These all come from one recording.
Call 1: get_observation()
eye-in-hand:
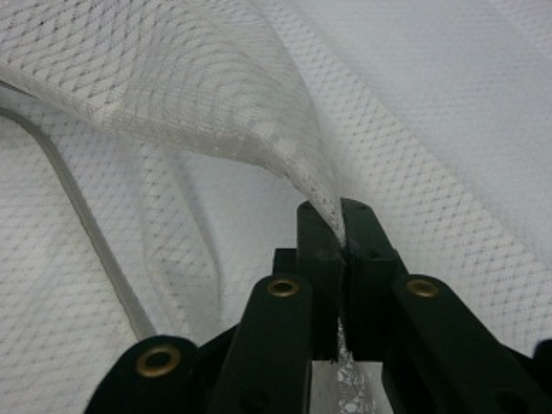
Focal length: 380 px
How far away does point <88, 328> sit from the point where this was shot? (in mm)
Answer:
Maybe 186 mm.
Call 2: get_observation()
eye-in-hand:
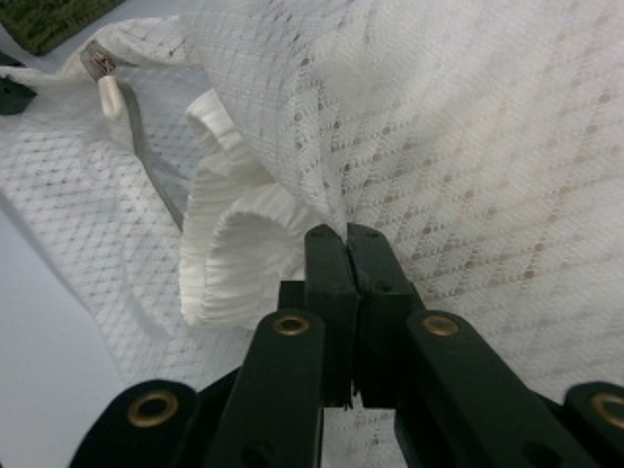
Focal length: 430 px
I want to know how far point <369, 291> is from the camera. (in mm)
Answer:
It's about 79 mm away.
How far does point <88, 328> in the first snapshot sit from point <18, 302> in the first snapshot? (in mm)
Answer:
38 mm
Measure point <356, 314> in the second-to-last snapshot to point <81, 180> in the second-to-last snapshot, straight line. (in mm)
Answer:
It comes to 183 mm.
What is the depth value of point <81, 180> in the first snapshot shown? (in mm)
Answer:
Point <81, 180> in the first snapshot shown sits about 212 mm away.
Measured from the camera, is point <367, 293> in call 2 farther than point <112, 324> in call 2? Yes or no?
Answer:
No
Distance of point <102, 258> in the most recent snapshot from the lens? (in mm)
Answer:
It's roughly 216 mm from the lens.
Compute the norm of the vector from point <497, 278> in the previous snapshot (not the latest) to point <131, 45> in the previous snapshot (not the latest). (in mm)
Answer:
Close to 214 mm.
